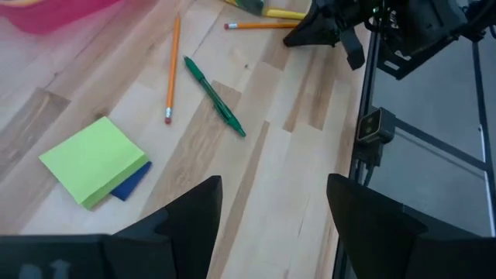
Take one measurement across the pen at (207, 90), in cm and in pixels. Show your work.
Physical size ≈ 14.2 cm
Edges: (183, 57), (242, 136)
Size in the image = √((242 − 183)² + (136 − 57)²) = 99 px
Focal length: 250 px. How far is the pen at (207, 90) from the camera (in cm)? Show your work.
Depth = focal length × physical size ÷ size in the image = 250 × 14.2 ÷ 99 = 35.9 cm
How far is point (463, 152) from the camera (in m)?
1.726
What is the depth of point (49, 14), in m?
0.299
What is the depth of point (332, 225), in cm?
32.6
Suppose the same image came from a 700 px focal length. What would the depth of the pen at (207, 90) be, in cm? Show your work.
Depth = focal length × physical size ÷ size in the image = 700 × 14.2 ÷ 99 = 100.4 cm
